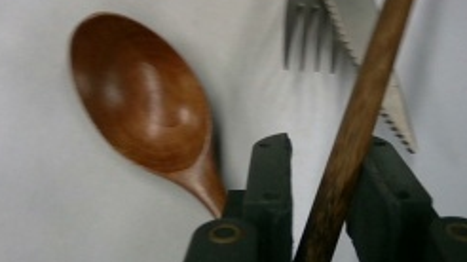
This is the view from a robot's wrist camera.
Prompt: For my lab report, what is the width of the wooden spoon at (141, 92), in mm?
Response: 39 millimetres

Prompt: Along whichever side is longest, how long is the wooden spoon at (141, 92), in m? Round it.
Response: 0.07 metres

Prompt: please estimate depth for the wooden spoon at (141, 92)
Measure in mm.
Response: 149 millimetres

